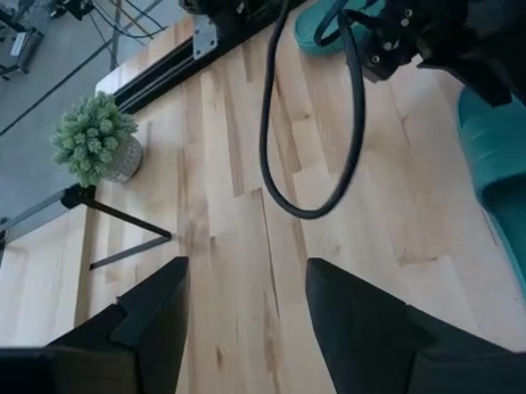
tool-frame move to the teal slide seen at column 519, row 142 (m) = right: 0.215, up: 0.009 and forward: 0.174
